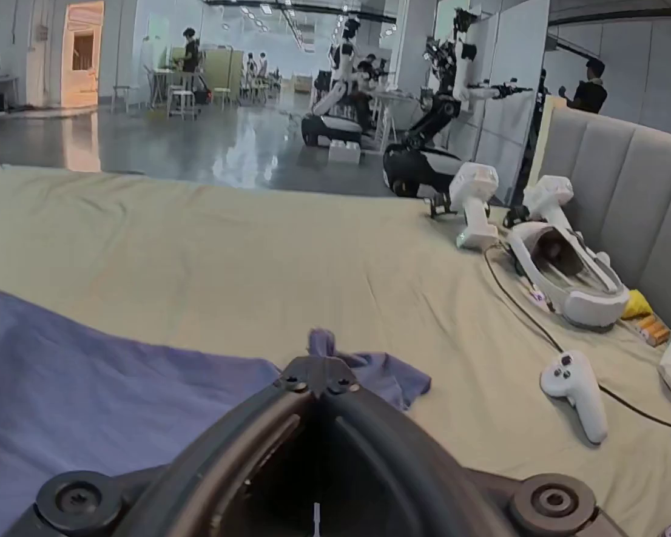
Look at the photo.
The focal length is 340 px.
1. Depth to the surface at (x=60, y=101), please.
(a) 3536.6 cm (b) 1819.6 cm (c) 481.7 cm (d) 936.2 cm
c
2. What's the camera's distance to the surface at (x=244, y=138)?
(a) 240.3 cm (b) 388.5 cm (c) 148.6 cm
b
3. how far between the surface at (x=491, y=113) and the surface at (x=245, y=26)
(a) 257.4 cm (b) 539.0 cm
b
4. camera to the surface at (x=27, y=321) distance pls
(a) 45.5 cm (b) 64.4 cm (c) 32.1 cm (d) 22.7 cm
c
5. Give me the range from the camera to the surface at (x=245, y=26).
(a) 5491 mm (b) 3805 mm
a
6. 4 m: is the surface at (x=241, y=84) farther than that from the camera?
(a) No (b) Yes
b
